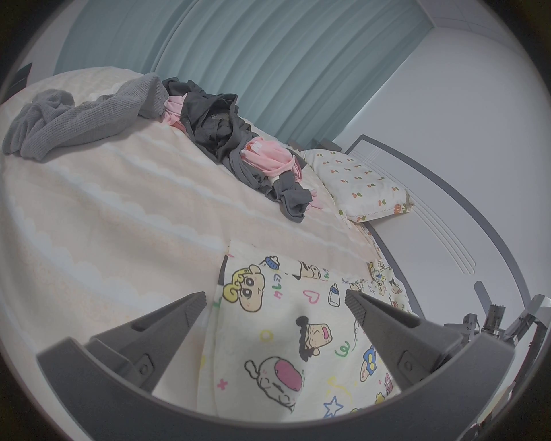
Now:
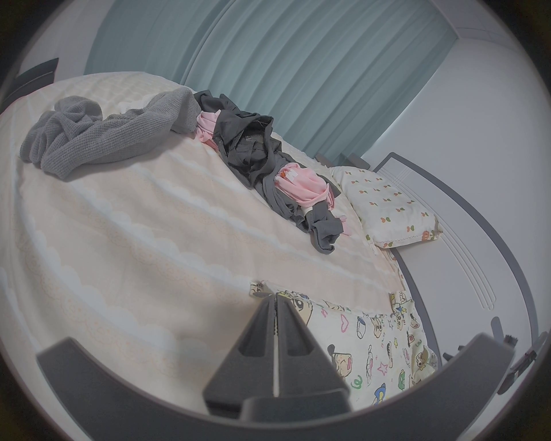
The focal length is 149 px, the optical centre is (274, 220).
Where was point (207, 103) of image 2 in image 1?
[175, 88]
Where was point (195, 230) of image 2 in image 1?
[162, 196]
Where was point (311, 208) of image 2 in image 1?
[277, 178]
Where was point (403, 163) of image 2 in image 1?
[373, 144]
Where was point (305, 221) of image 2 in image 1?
[273, 190]
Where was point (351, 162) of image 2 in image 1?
[323, 146]
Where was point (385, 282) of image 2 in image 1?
[361, 252]
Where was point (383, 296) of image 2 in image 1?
[360, 264]
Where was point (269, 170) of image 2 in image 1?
[234, 144]
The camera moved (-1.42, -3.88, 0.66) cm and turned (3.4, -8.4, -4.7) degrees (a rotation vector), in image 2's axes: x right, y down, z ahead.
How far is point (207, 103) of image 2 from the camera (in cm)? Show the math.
In image 1: (175, 88)
Lens distortion: too large to triangulate
Depth ≈ 30.5 cm
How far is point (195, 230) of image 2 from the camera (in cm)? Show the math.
In image 1: (162, 196)
Lens distortion: too large to triangulate
Depth ≈ 15.5 cm
